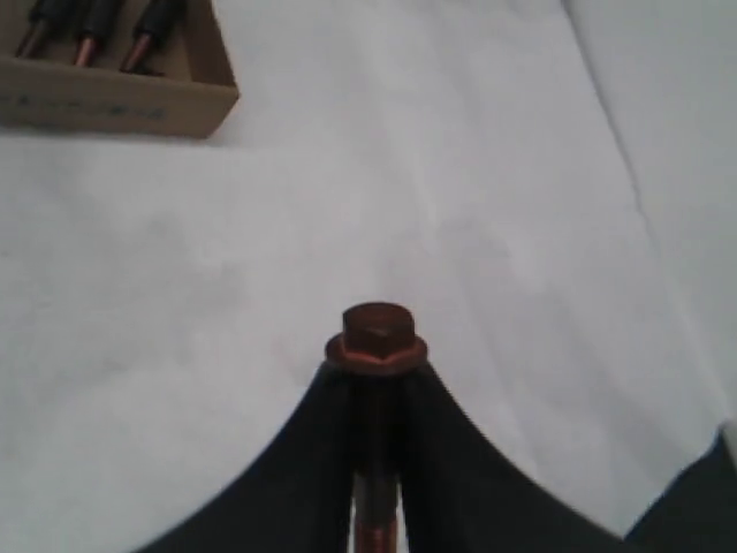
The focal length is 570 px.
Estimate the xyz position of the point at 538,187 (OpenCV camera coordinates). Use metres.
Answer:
(0.170, -0.065, 0.572)

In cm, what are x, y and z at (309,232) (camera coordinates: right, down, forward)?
(-4.2, -1.4, 40.1)

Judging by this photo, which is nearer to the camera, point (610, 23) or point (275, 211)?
point (275, 211)

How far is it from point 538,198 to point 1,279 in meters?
0.45

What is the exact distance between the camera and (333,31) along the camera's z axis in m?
0.51

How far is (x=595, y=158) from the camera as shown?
65.6cm

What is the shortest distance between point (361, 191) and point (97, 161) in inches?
7.33

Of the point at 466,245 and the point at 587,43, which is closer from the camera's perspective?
the point at 466,245

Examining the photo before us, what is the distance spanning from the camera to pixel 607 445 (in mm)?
464

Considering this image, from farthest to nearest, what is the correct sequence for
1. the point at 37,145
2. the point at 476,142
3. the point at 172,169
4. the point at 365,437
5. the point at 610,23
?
the point at 610,23 > the point at 476,142 > the point at 172,169 > the point at 37,145 > the point at 365,437

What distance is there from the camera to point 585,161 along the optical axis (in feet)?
2.10

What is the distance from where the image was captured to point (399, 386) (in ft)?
0.34

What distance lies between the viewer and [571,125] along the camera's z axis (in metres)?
0.66

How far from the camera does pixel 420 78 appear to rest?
0.55 meters

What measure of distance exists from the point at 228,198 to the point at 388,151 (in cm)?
15.6

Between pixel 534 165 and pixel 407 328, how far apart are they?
1.700ft

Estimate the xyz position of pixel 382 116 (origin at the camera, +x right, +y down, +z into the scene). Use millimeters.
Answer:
(12, -117, 493)

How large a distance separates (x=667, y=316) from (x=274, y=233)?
1.445 feet

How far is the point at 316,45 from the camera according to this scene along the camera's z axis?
491mm

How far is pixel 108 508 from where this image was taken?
26.7 cm

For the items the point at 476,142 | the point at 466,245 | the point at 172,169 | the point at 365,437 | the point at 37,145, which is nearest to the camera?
the point at 365,437

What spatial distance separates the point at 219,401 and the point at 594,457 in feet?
1.00

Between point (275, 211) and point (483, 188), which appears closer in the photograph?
point (275, 211)
